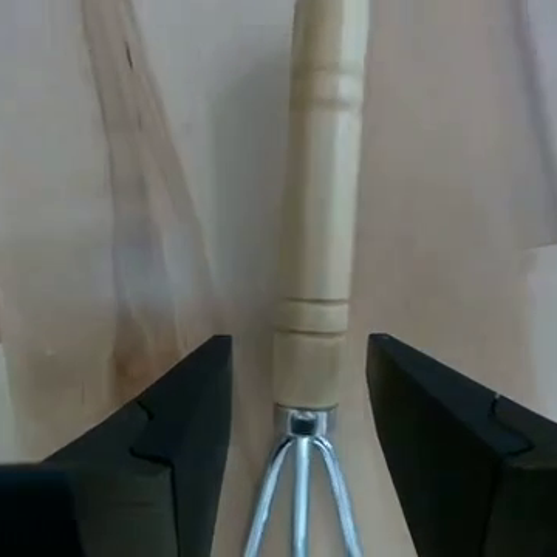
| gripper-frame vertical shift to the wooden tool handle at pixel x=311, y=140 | up: 4.5 centimetres |
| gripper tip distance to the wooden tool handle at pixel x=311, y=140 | 4.8 centimetres |
